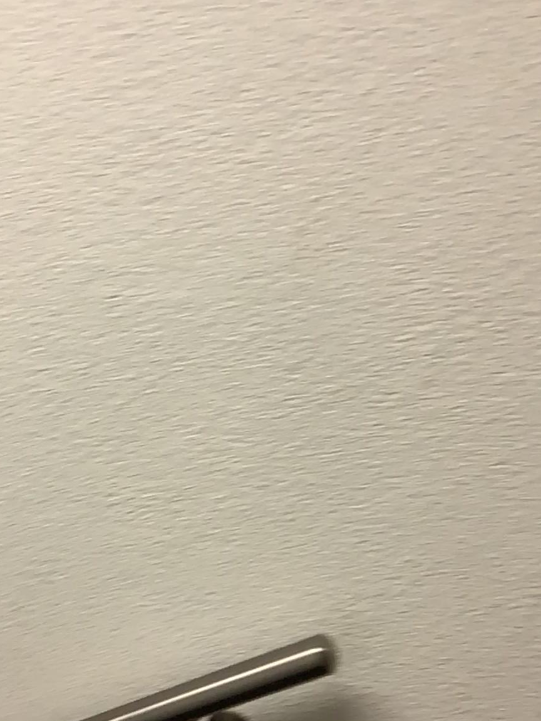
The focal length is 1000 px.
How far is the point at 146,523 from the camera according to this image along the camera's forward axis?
110 cm

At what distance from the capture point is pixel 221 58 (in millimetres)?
912

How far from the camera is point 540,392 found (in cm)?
94

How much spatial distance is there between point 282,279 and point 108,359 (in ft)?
0.69

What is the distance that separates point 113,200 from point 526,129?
387 mm

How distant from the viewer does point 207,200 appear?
96cm

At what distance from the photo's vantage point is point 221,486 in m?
1.06

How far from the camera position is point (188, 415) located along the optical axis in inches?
40.9

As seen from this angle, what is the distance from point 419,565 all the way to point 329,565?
0.09 metres

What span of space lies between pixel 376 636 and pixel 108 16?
2.23 feet

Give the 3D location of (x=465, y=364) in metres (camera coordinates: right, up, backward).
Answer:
(0.18, 0.00, -0.94)

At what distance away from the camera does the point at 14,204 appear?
1020mm

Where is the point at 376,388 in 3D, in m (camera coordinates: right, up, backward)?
(0.10, -0.03, -0.98)

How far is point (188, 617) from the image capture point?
44.7 inches

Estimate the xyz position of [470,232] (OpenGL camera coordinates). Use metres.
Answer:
(0.18, 0.11, -0.91)

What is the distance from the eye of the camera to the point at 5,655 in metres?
1.20
